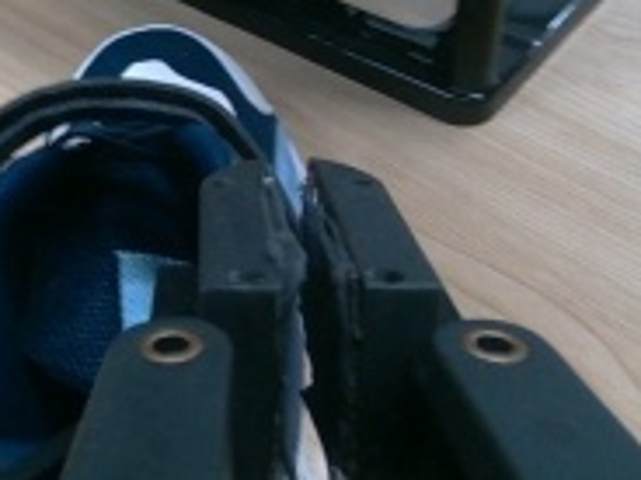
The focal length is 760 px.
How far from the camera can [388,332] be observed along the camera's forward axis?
0.076m

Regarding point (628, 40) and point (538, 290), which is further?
point (628, 40)

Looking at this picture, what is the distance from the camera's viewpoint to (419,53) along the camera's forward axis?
11.73 inches

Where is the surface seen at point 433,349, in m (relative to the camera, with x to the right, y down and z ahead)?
(0.010, 0.010, 0.072)

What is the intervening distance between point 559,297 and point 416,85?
3.78 inches

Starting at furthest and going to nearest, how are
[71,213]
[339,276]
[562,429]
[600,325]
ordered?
[600,325]
[71,213]
[339,276]
[562,429]

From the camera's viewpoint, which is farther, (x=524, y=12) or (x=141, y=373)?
(x=524, y=12)

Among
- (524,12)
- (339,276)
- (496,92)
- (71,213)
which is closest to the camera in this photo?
(339,276)

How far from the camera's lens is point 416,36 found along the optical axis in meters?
0.304

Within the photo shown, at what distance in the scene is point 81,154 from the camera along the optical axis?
164mm

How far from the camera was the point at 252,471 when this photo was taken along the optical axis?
0.252 feet

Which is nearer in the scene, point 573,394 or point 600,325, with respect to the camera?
point 573,394

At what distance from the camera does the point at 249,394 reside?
7.6 centimetres

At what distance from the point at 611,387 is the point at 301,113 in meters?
0.144

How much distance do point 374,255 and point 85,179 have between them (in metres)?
0.106

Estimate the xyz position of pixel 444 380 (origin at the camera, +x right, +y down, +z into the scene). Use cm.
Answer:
(1.0, 1.2, 6.9)

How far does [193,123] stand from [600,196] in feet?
0.533

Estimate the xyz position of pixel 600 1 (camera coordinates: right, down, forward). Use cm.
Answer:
(11.9, -10.3, 33.6)

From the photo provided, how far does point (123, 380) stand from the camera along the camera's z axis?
63 mm

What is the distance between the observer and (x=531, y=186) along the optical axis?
0.888ft

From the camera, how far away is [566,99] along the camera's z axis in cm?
29.8

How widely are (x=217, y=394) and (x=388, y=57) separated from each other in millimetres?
252

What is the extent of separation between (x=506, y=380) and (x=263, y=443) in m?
0.025
